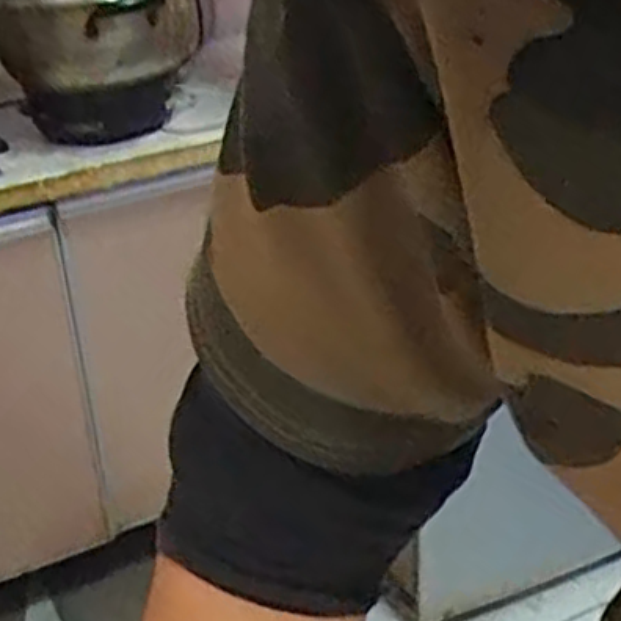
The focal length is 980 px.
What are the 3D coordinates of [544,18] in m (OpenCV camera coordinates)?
(0.046, -0.058, 0.195)

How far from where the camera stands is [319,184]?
24.0 cm

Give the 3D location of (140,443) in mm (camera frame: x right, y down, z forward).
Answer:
(-282, 220, 1609)

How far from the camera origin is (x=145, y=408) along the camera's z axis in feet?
5.17

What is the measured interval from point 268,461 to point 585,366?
157mm

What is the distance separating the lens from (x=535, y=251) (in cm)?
20.8

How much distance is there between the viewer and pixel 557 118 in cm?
19.8

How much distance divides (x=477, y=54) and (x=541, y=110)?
0.68 inches

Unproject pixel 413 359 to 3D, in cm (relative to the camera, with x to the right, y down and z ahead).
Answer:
(2.7, 1.3, 25.7)

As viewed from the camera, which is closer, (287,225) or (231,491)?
(287,225)

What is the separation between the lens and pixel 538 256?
0.21 metres

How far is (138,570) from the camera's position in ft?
5.31

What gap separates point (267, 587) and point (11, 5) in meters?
1.14

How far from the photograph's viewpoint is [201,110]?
1484 mm

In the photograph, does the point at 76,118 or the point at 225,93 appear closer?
the point at 76,118

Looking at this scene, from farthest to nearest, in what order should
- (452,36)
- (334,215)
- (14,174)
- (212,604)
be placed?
(14,174) → (212,604) → (334,215) → (452,36)

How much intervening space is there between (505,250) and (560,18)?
48 mm

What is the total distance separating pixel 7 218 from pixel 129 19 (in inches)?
12.19

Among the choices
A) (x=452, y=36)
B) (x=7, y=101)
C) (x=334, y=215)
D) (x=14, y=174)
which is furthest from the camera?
(x=7, y=101)

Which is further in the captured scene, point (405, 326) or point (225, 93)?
point (225, 93)

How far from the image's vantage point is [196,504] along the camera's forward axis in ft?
1.13

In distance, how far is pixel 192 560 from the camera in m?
0.34

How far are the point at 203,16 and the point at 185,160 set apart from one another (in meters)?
0.26
